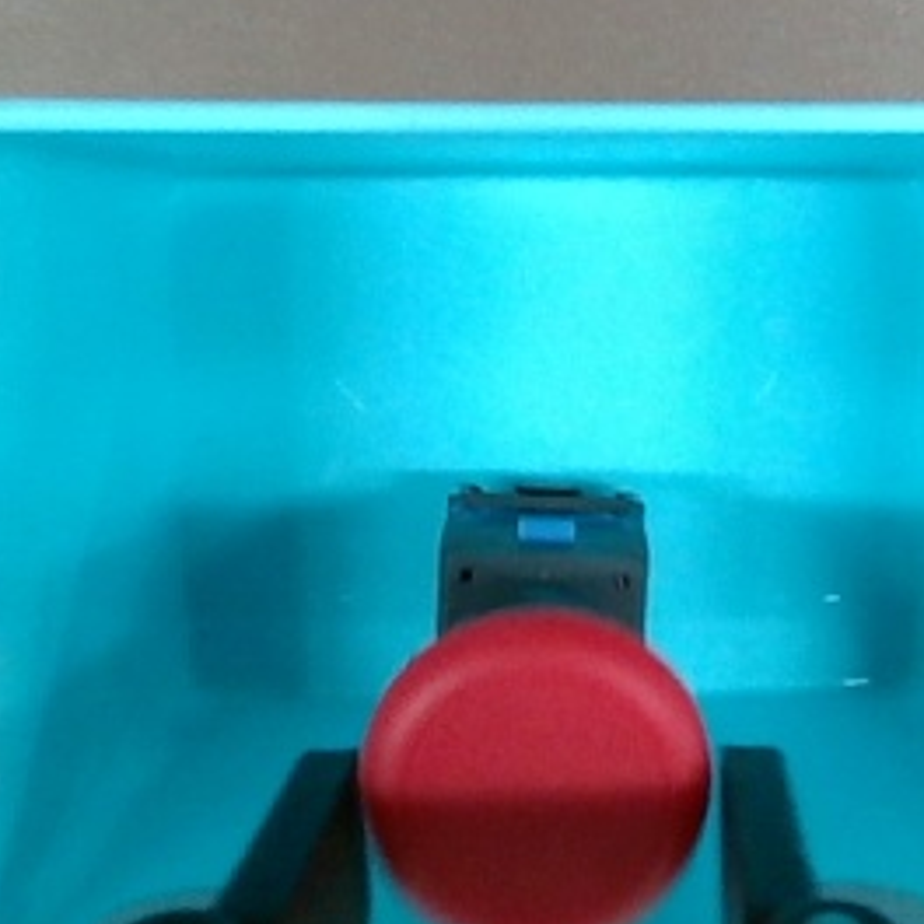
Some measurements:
> Quick one: is the red button closer to the lens than the cyan box @ x=222, y=341, or farther?
Closer.
> To reach the cyan box @ x=222, y=341 in this image, which way should the red button go vertically?
Up.
> In the wrist camera image, does the red button need to be moved right or left to be at the cyan box @ x=222, y=341?
Left.
> Is the red button too big across to fit between gripper fingers set to 0.02 m?
Yep.
